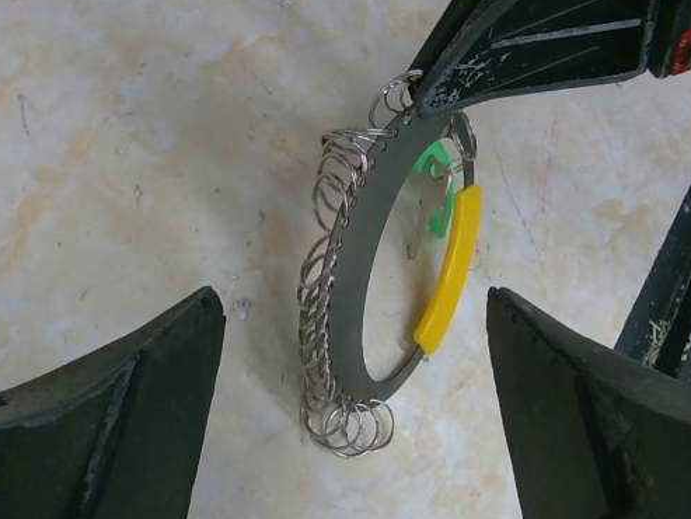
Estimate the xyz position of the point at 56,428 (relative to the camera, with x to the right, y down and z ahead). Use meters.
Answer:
(-0.036, 0.021, 0.069)

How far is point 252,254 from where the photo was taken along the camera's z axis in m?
0.243

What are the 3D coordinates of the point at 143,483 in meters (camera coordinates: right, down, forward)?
(-0.035, 0.039, 0.098)

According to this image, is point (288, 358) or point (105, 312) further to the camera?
point (288, 358)

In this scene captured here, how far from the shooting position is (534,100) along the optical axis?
343 millimetres

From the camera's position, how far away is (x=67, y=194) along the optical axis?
22.1 cm

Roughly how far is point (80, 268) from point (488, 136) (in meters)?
0.227

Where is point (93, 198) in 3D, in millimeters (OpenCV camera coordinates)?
(-104, -25, 224)

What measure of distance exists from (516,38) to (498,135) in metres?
0.146

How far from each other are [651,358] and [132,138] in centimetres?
32.0

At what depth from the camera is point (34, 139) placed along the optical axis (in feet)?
0.728

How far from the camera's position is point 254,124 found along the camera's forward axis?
0.860 ft

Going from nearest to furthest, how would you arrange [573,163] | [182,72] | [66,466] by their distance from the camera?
[66,466], [182,72], [573,163]

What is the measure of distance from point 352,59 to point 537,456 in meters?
0.242

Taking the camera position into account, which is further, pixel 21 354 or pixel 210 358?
pixel 21 354

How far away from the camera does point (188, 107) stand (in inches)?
9.92

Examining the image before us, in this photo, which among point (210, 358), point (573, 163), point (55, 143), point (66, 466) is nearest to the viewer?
point (66, 466)

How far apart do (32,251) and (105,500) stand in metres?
0.158

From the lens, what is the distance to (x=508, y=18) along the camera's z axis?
173mm

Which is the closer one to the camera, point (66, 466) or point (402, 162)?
point (66, 466)

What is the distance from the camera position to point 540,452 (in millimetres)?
107

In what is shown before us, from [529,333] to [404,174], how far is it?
11.6 cm

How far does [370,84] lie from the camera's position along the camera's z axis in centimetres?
29.6
